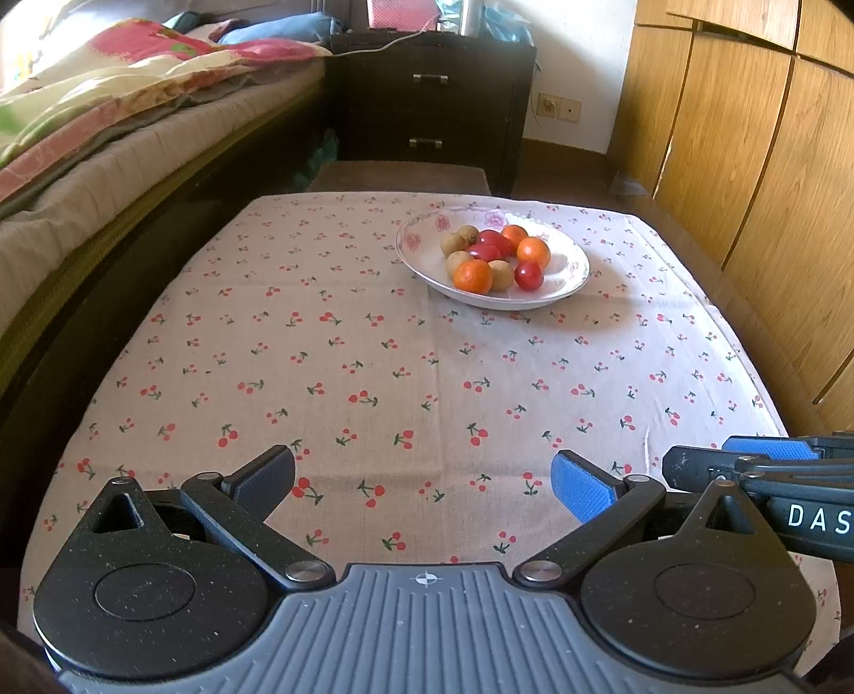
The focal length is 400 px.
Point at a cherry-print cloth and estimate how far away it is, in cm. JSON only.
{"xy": [425, 413], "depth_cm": 26.0}
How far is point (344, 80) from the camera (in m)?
0.879
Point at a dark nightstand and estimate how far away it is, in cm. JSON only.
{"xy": [437, 97], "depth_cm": 92.1}
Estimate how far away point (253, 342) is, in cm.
29.0
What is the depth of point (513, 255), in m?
0.390
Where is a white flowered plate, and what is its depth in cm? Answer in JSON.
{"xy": [419, 237], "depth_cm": 38.9}
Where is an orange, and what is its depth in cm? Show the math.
Location: (473, 275)
Edge pixels: (455, 271), (492, 280)
Size in the image = sqrt((492 - 455)^2 + (280 - 271)^2) = 38 px
Actual size ≈ 3.1 cm
Depth = focal length * actual size / size in the image = 400 * 3.1 / 38 = 32.6 cm
